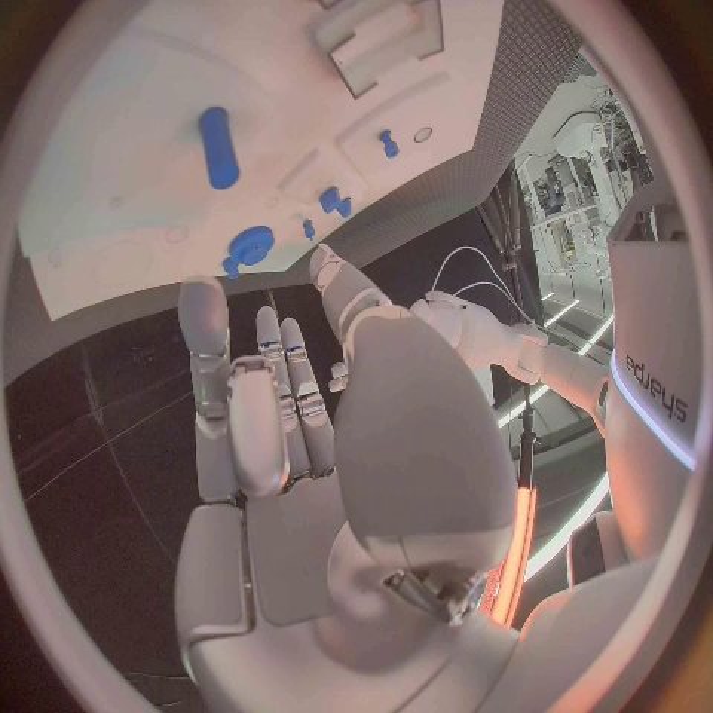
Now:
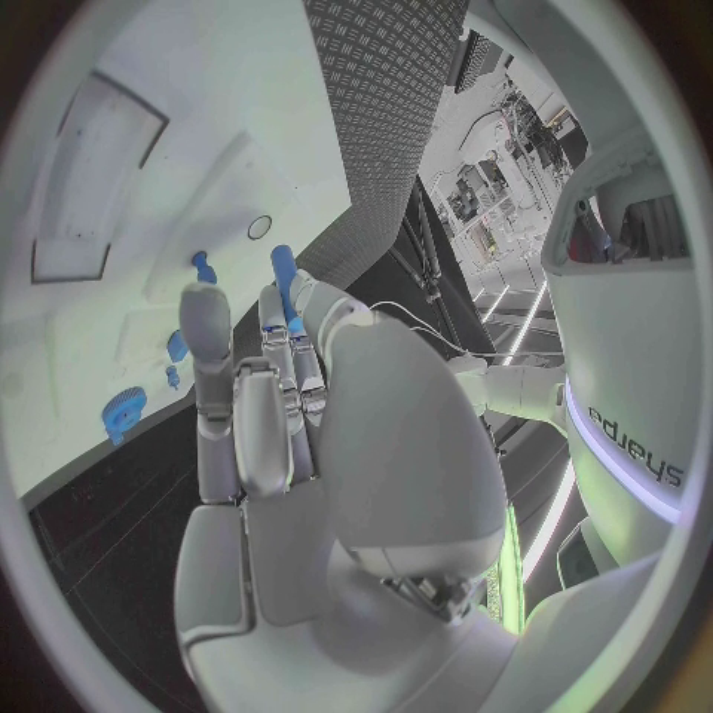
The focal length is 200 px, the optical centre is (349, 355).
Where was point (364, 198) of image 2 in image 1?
[482, 146]
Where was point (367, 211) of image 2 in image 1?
[478, 160]
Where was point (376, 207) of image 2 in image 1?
[485, 160]
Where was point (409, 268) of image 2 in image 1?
[491, 230]
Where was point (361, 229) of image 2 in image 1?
[468, 174]
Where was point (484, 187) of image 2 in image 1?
[574, 186]
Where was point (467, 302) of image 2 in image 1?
[535, 295]
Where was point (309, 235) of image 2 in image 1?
[438, 160]
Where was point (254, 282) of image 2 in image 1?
[390, 179]
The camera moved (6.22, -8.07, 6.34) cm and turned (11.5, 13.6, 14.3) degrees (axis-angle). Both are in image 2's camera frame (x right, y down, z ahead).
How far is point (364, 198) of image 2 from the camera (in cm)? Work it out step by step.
Match in image 1: (482, 146)
Lens distortion: too large to triangulate
Estimated depth ≈ 22.9 cm
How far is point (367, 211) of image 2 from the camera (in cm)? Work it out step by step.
Match in image 1: (478, 160)
Lens distortion: too large to triangulate
Estimated depth ≈ 26.9 cm
